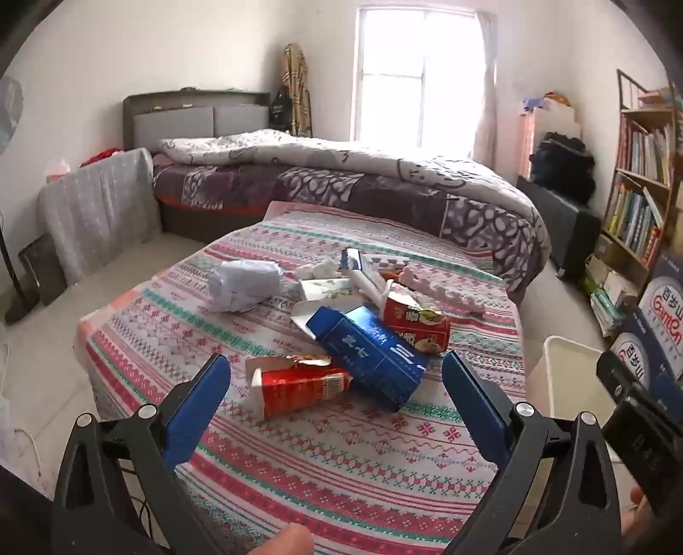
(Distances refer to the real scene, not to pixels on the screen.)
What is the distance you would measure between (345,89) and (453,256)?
106.28 inches

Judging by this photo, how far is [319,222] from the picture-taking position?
63.5 centimetres

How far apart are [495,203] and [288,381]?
69.9cm

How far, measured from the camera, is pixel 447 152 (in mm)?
2292

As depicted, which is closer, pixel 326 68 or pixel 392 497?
pixel 392 497

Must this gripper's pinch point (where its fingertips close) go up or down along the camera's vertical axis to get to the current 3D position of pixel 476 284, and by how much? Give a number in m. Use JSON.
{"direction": "up", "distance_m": 0.032}

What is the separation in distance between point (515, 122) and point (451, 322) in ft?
8.50

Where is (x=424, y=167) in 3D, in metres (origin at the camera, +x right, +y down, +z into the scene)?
(0.266, -0.352, 0.712)

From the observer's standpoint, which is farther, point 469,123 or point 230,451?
point 469,123

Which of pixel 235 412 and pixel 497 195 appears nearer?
pixel 235 412

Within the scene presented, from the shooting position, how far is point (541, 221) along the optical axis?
60.8 centimetres

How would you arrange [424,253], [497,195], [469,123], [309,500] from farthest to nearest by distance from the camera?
[469,123] → [497,195] → [424,253] → [309,500]

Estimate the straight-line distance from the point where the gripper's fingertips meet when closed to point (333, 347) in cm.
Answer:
12.9

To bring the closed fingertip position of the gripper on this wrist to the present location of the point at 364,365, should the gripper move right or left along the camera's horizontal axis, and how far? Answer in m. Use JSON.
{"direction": "right", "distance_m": 0.027}

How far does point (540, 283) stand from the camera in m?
0.98

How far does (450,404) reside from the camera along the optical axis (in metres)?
0.24

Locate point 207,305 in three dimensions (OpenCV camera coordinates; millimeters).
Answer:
(-195, 34, 363)

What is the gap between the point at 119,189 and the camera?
36.50 inches

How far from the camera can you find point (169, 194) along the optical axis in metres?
1.07

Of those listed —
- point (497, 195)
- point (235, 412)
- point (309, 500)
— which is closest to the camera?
point (309, 500)

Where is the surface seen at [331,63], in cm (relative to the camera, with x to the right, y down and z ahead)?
(-5.7, -243.2, 216.6)

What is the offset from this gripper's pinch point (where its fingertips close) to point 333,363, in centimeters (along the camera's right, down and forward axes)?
(-0.2, 4.4, 11.9)

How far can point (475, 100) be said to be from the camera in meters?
1.86

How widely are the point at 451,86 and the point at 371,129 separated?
3.373ft

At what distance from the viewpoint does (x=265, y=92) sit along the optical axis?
207.7 cm

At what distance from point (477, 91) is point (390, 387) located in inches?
112.17

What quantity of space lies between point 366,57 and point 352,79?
0.33 meters
